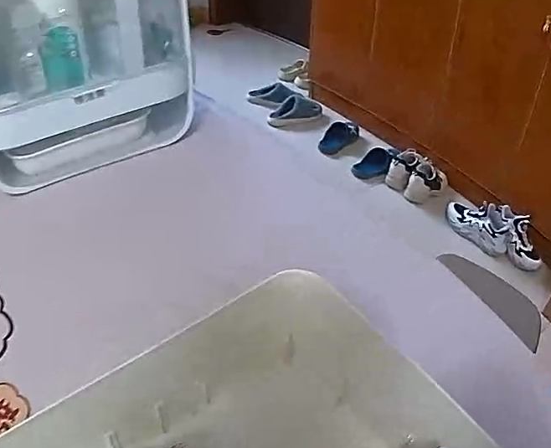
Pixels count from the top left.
(1) How far are the point at [318, 147] and the point at [179, 415] from each other? Report lengths in meters.
Solution: 1.789 meters
(2) farther from camera: the point at [179, 415] or the point at [146, 186]?
Solution: The point at [146, 186]
(3) What is the distance between the camera and the point at [216, 70]? Report lengths in meters.
Solution: 2.590 meters
(4) For this image, is the camera closer to the point at [376, 383] or not, when compared with the point at [318, 147]?
Solution: Yes
(5) what depth is the point at [425, 130] at
Report lengths in meters.
Solution: 1.945 meters
(6) Find the distance between the point at [146, 186] and the point at [216, 70]. Report lengths in meters.
Solution: 2.189 meters
(7) Between the point at [425, 130] and the point at [376, 383], how far is it? Report lengths in meters.
Solution: 1.774 meters
(8) Work out how far the point at [530, 328] is from the camera's viewpoint. Report lengths in meters.
Solution: 0.877 meters
